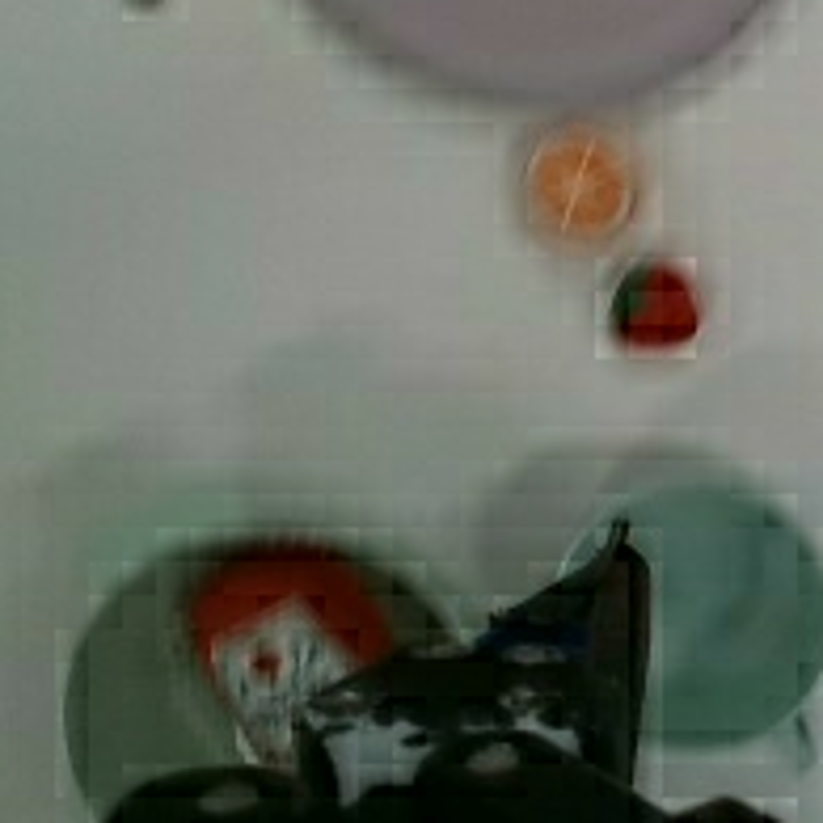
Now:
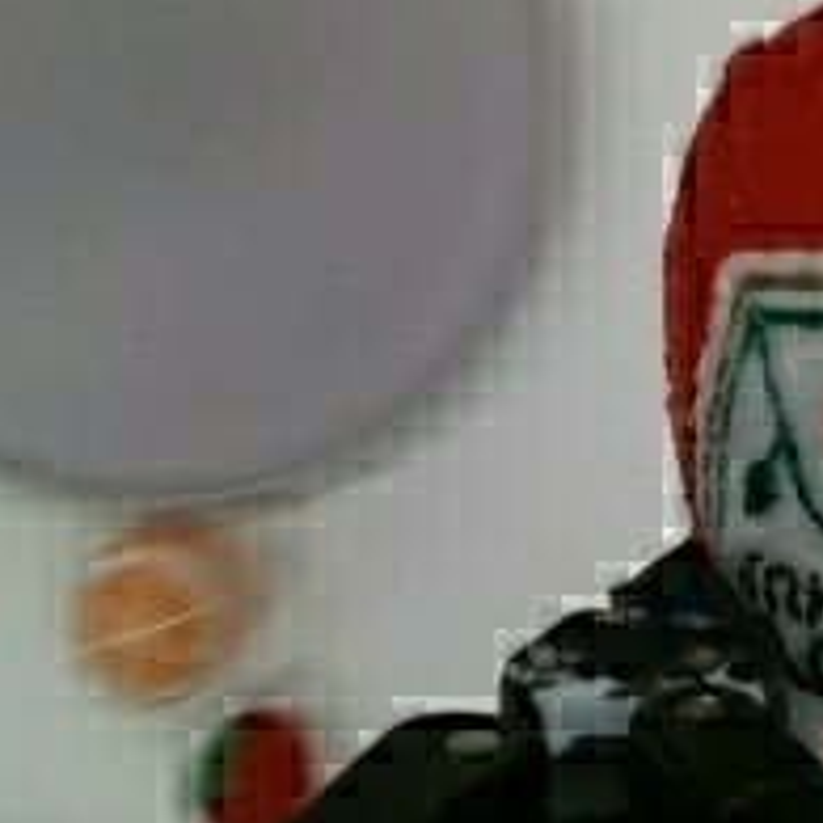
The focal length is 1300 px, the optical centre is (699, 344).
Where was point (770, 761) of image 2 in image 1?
on the gripper
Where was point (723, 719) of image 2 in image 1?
on the gripper
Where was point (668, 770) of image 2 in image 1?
on the gripper
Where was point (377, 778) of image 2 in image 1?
on the gripper
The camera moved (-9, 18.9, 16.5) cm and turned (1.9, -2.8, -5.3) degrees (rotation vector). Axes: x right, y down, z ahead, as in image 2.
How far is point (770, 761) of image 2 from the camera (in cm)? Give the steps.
Match in image 1: it moves with the camera, so can't triangulate
Depth ≈ 10.2 cm
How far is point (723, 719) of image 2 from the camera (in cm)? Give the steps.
Match in image 1: it moves with the camera, so can't triangulate
Depth ≈ 10.8 cm
